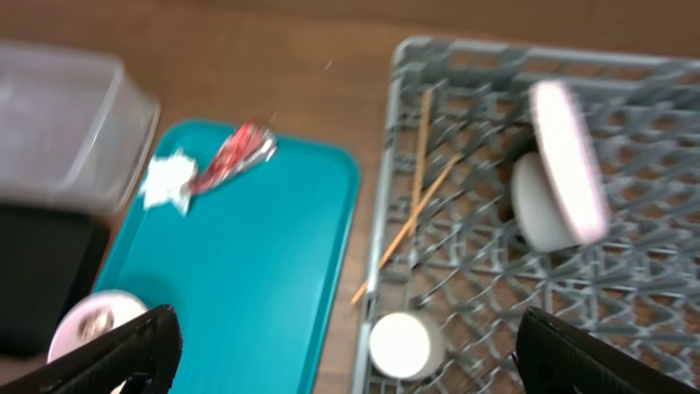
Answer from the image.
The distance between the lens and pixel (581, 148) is 32 cm.
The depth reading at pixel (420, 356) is 32 cm.
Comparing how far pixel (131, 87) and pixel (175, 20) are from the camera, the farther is pixel (175, 20).
